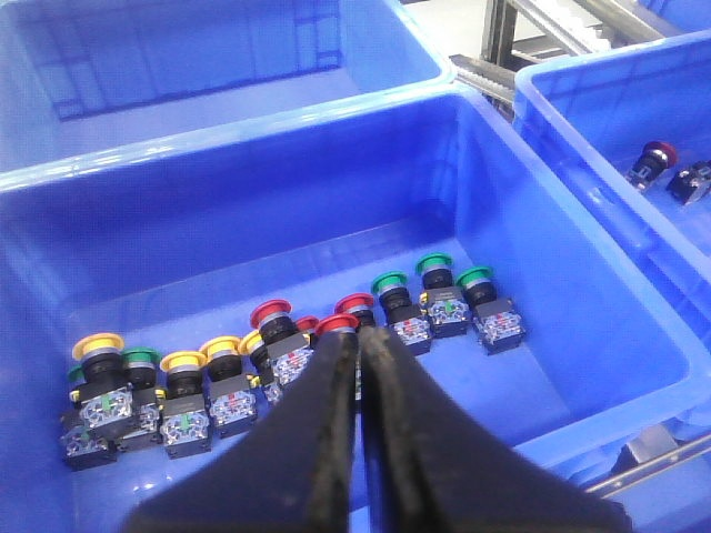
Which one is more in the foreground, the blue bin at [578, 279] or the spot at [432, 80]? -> blue bin at [578, 279]
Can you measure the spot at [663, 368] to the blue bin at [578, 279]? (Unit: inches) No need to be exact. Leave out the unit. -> 3
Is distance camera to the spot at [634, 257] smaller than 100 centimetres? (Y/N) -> Y
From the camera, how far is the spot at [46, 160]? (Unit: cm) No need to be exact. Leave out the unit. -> 61
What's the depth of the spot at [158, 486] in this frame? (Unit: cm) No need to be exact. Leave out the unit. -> 43
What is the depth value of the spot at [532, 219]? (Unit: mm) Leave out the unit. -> 443
